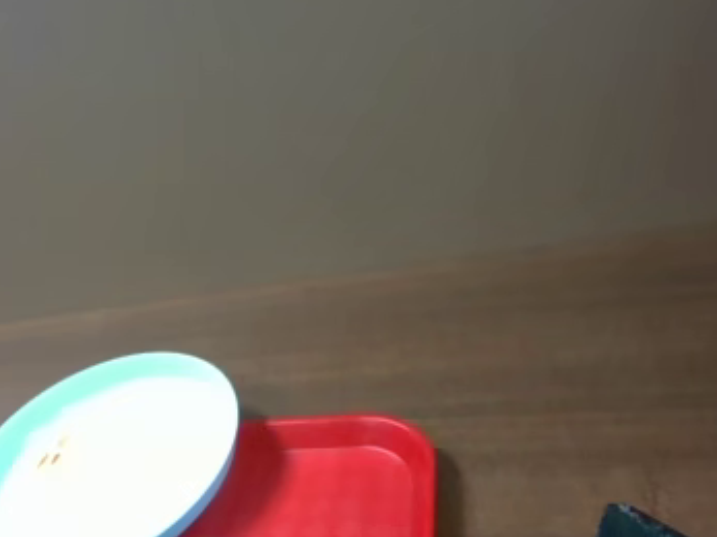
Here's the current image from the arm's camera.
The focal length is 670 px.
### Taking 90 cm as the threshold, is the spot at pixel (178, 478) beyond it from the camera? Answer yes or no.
no

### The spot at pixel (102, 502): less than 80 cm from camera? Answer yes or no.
yes

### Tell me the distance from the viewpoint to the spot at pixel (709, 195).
56.5 cm.

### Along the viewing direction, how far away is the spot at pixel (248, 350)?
It's about 54.3 cm away.

